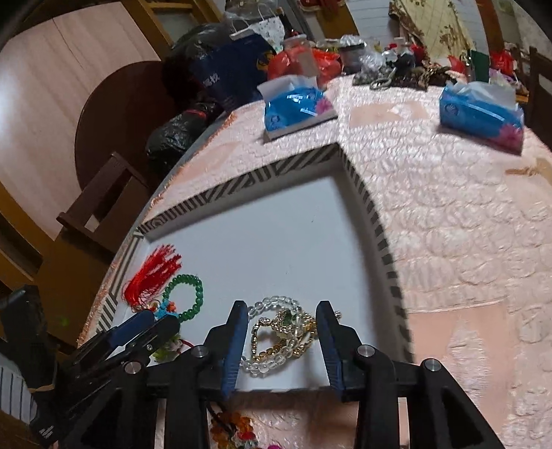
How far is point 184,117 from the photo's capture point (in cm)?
86.8

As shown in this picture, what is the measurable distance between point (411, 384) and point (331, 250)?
0.451 ft

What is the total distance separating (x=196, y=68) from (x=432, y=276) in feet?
2.896

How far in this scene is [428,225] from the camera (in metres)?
0.164

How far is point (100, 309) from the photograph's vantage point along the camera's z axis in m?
0.301

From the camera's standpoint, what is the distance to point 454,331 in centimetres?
10.3

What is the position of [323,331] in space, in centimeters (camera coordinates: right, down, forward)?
(2.2, 5.0, 9.8)

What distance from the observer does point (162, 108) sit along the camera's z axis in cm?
110.4

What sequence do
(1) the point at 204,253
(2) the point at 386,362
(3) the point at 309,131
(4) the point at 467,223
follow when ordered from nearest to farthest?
(2) the point at 386,362
(4) the point at 467,223
(1) the point at 204,253
(3) the point at 309,131

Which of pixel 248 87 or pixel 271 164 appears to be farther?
pixel 248 87

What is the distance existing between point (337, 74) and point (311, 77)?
0.319 metres

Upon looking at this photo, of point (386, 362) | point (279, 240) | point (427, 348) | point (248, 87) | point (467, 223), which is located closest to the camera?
point (386, 362)

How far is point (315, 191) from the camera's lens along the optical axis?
0.247 m

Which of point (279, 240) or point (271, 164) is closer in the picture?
point (279, 240)

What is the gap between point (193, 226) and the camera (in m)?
0.310

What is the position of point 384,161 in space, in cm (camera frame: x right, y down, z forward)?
(12.7, -7.7, 24.1)

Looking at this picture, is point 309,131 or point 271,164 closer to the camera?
point 271,164

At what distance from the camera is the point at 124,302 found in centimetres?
26.0

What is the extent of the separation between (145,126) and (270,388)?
130.9 centimetres

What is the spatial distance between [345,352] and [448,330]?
0.306 feet

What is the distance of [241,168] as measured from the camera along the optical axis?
0.379m

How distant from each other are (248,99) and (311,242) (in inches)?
28.31

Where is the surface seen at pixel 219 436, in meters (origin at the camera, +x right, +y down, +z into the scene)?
(-0.043, 0.153, 0.110)
